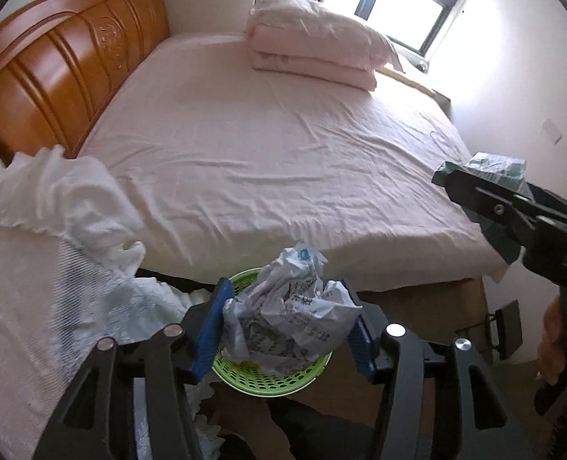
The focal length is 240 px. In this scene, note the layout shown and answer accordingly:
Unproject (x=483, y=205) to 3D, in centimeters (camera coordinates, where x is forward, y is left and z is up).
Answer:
(8.4, -9.5, 1.2)

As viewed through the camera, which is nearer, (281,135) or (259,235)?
(259,235)

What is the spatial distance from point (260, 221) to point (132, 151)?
44.3 centimetres

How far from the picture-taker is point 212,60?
0.890 meters

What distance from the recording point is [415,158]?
852mm

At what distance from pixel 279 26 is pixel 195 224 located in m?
0.848

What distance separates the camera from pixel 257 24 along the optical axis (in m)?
0.703

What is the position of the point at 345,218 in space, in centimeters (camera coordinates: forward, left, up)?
(61.3, -16.2, 3.0)

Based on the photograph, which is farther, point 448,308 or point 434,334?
point 448,308

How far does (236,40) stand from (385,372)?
60.22 inches

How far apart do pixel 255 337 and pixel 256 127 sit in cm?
73.6

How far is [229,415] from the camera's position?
71.0cm

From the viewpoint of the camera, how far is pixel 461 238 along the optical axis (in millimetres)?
716

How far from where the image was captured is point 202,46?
0.949 m

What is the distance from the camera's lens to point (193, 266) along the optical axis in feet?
1.711

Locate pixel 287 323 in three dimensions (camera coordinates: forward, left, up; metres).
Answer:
(0.088, -0.002, -0.037)

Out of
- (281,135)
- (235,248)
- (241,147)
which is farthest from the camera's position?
(281,135)

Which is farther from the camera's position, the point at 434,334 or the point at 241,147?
the point at 434,334

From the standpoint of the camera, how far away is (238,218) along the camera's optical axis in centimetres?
55.3

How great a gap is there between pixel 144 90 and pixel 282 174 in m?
0.689

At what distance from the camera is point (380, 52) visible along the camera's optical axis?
0.817 metres

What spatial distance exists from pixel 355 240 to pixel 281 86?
0.719 meters

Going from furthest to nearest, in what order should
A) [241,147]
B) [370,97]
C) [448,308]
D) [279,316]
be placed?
[448,308] > [370,97] > [241,147] > [279,316]
